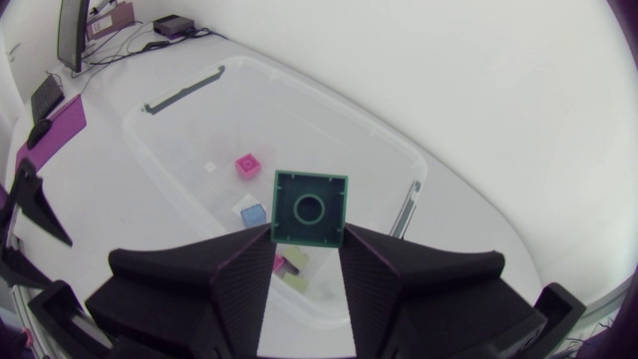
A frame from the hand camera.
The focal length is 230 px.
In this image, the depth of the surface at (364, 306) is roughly 2.4 in.
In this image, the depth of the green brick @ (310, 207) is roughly 3.9 in.
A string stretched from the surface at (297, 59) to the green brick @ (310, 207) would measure 23.5 in.
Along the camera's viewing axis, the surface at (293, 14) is 19.9 in out.
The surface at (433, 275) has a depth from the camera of 1.5 in.
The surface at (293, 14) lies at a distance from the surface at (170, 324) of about 25.5 in.
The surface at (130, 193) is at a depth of 11.8 in.
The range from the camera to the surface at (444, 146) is 18.7 in.
